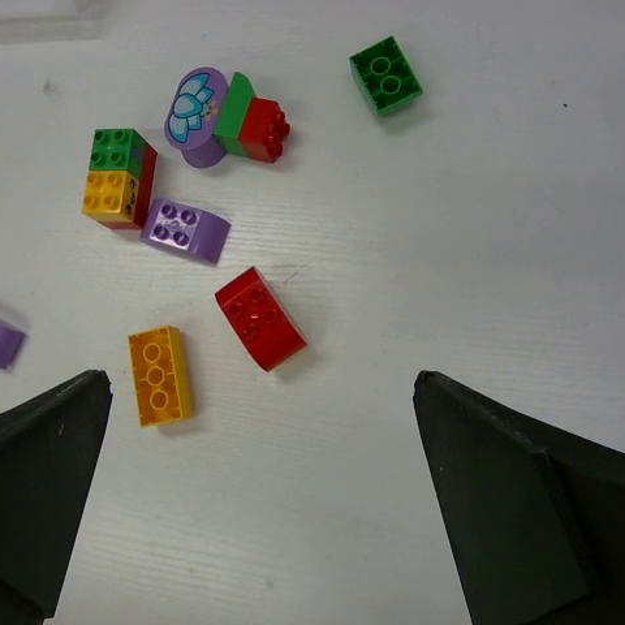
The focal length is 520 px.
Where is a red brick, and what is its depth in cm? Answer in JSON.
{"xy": [261, 318], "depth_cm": 31.3}
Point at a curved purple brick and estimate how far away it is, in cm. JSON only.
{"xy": [185, 231], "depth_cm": 35.6}
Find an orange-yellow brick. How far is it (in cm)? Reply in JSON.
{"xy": [160, 375], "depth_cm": 35.2}
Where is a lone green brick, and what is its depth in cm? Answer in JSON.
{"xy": [387, 74], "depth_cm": 33.9}
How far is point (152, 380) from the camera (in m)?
0.346
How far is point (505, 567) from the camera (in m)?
0.093
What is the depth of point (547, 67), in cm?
32.9
